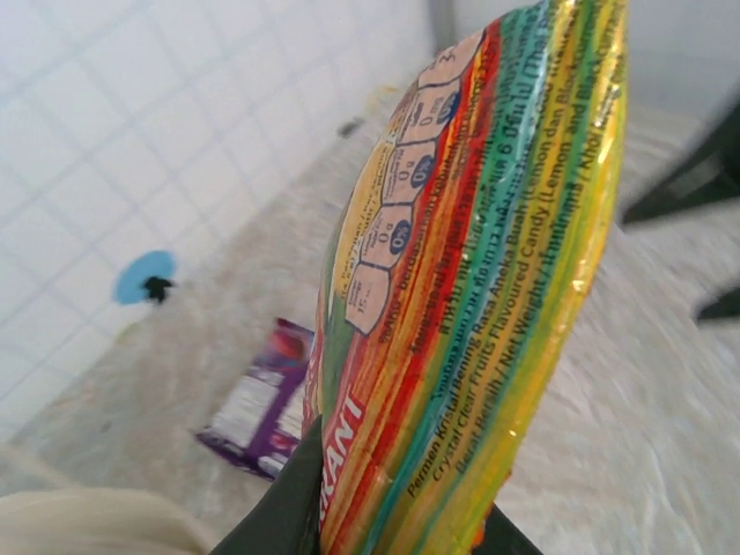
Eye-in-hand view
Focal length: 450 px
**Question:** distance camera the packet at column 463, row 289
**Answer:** 6.1 centimeters

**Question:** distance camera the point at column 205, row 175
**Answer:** 59.7 centimeters

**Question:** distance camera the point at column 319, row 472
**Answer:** 7.0 centimeters

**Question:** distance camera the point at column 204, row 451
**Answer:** 46.1 centimeters

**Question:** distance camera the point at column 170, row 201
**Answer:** 57.8 centimeters

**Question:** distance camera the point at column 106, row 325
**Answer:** 58.7 centimeters

